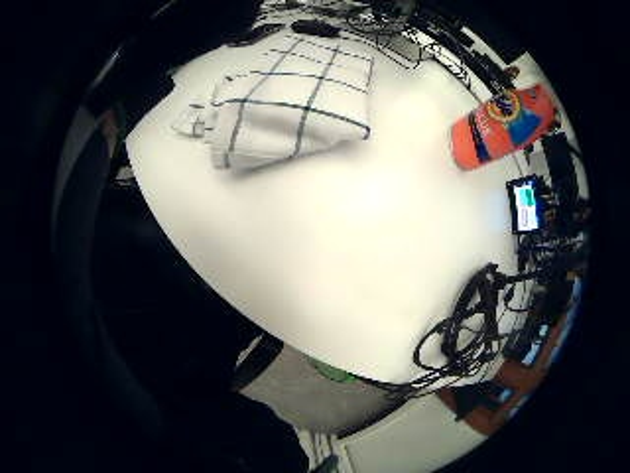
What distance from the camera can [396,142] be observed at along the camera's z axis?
0.145 metres

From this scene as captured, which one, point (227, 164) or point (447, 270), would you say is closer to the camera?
point (227, 164)

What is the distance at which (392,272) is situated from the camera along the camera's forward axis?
0.435 ft

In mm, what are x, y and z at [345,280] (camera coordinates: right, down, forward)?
(23, 47, 126)

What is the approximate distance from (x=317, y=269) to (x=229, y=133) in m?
0.141

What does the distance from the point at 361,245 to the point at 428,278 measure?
0.095m

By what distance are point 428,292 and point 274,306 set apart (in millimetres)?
165

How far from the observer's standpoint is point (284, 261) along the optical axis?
12.0 centimetres

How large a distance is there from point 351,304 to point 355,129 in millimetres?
155

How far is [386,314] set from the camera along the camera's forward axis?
0.436 ft

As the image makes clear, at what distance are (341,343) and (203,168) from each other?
8.76 inches

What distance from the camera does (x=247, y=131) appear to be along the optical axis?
105 millimetres

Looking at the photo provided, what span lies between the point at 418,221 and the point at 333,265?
10.1 cm

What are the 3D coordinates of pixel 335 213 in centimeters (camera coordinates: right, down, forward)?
(1.4, -1.2, 12.8)

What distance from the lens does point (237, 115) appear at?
100mm

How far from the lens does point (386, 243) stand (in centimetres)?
13.3

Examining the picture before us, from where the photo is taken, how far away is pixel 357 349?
12.8 centimetres

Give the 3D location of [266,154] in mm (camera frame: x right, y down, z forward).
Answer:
(-43, -60, 110)

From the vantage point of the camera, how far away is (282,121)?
0.105 meters
